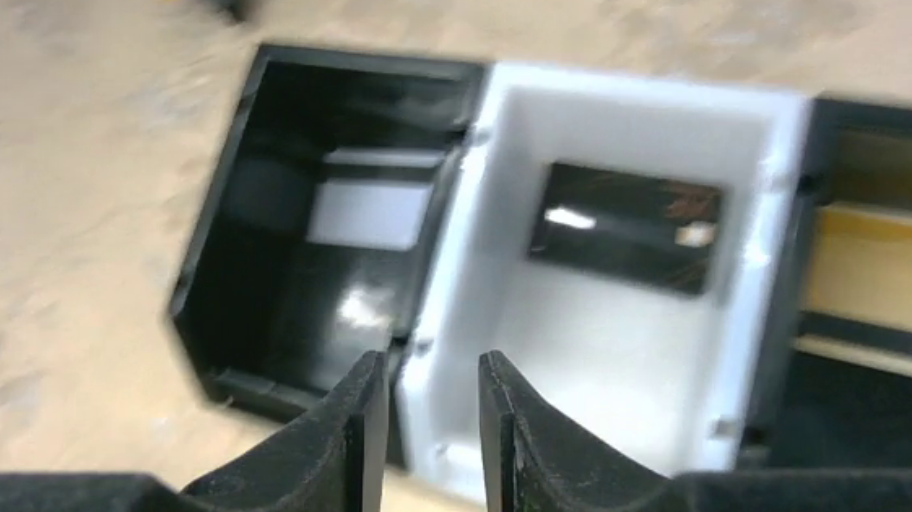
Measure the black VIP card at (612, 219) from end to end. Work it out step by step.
Actual span ≈ 8.5 cm
Edge pixels: (539, 203), (715, 243)
Span in pixels = √((715 - 539)² + (243 - 203)²) = 180 px
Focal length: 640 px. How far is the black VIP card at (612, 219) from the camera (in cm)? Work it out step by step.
Distance from the camera = focal length · actual span / span in pixels = 640 · 8.5 / 180 = 30.2 cm
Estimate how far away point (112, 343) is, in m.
0.393
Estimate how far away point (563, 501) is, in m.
0.062
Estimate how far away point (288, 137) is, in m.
0.326
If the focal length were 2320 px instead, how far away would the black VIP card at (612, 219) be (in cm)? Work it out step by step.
Distance from the camera = focal length · actual span / span in pixels = 2320 · 8.5 / 180 = 109.6 cm
